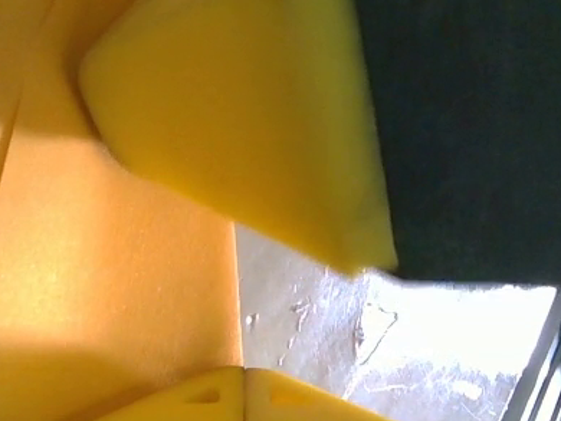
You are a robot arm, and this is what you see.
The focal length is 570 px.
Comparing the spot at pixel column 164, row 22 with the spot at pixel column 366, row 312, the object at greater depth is the spot at pixel column 366, row 312.
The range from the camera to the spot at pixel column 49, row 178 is seven centimetres.
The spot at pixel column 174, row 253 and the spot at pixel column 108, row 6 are four centimetres apart.
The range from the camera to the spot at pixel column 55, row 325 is seven centimetres.
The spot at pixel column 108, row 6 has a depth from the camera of seven centimetres.
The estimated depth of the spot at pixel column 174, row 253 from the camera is eight centimetres.
